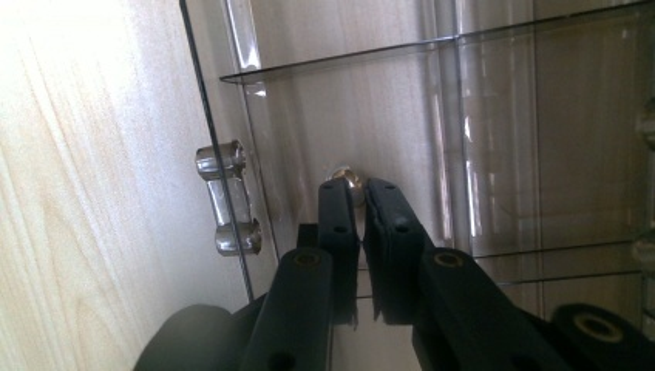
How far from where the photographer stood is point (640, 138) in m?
0.106

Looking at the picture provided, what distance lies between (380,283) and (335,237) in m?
0.015

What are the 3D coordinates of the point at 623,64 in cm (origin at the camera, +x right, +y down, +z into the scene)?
(9.0, -3.7, 10.2)

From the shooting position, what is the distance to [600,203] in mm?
112

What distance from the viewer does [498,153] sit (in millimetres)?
111

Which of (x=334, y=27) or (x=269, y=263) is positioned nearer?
(x=334, y=27)

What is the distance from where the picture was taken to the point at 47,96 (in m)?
0.117

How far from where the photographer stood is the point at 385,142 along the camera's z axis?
0.112m

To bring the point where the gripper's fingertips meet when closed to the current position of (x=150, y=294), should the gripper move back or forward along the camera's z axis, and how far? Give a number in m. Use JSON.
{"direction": "forward", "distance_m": 0.020}

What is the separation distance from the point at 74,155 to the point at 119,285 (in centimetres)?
5.3

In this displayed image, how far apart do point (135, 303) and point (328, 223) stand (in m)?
0.103

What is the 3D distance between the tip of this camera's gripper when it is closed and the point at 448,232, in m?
0.036

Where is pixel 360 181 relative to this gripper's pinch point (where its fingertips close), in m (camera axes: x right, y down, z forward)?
(0.003, -0.008, 0.003)

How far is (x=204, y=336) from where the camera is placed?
0.180ft

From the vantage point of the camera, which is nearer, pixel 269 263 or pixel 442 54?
pixel 442 54

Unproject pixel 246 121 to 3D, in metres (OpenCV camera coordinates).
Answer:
(-0.027, -0.022, 0.114)

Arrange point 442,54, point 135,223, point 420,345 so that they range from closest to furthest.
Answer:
point 420,345 < point 442,54 < point 135,223

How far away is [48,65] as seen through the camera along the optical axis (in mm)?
114

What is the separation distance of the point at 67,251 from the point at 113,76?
2.81 inches

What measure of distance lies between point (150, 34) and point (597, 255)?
16.9 cm

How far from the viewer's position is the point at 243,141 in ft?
0.379

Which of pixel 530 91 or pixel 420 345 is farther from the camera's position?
pixel 530 91

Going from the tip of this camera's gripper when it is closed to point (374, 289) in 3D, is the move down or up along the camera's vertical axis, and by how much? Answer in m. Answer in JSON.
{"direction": "down", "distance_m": 0.019}

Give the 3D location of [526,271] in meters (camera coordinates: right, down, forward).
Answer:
(0.071, 0.031, 0.120)

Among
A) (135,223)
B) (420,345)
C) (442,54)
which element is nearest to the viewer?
(420,345)

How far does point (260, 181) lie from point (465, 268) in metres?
0.075

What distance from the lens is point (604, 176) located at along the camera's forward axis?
0.110 meters
